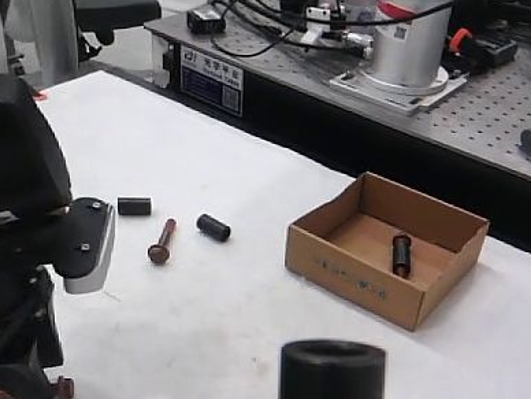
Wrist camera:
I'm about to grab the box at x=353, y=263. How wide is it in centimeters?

Around 16.4 centimeters, I'd say.

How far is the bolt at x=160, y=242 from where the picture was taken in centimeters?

Depth: 66.3 centimeters.

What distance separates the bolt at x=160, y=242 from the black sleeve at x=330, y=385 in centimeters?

Close to 58.4 centimeters.

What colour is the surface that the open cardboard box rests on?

The box rests on a white surface.

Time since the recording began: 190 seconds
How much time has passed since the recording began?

190 seconds

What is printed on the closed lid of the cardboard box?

The cardboard box has no closed lid; it is open at the top.

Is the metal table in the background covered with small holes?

Yes, the metal table in the background has many small holes in its top.

